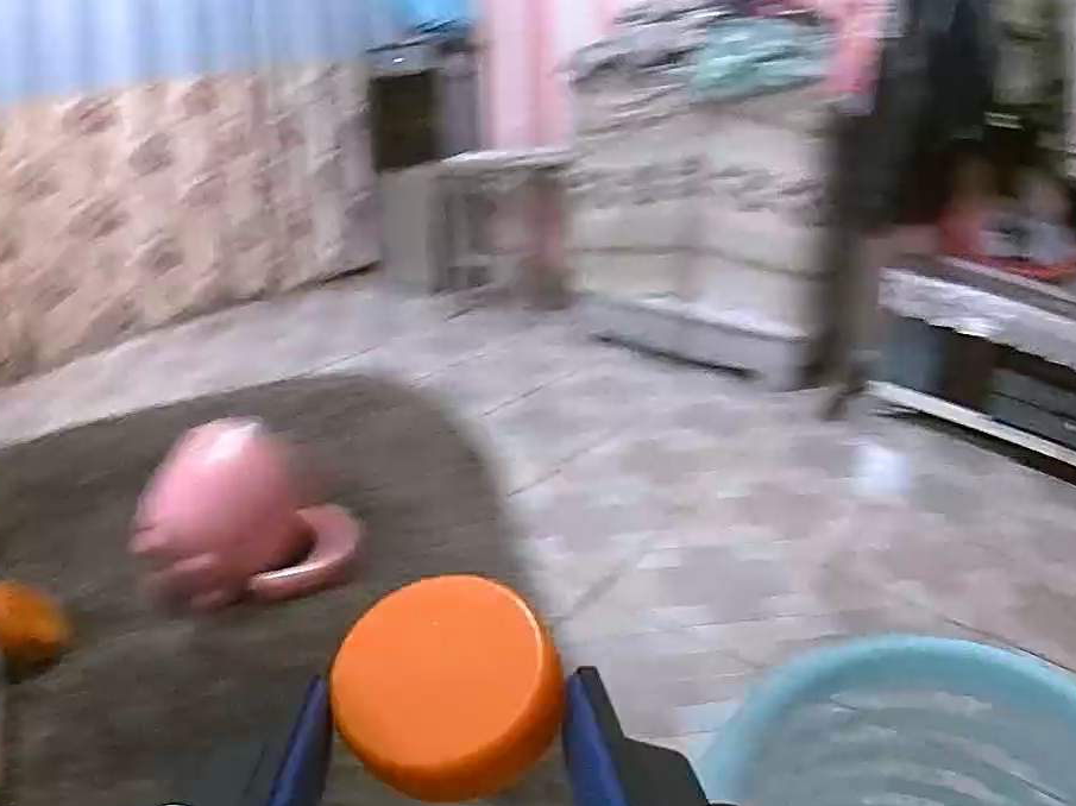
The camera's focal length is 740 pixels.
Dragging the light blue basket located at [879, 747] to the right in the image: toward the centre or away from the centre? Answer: away from the centre
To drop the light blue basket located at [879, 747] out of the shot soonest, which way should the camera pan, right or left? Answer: left
